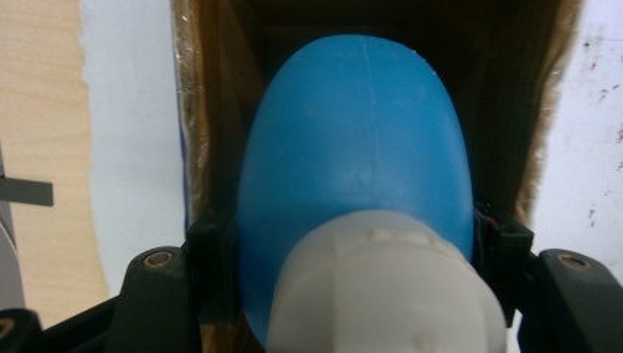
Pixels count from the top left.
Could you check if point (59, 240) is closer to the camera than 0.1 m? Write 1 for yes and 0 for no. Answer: 0
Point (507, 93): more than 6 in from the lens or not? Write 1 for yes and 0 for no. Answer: 0
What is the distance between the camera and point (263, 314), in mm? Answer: 75 mm
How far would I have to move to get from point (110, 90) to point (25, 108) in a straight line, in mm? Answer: 77 mm
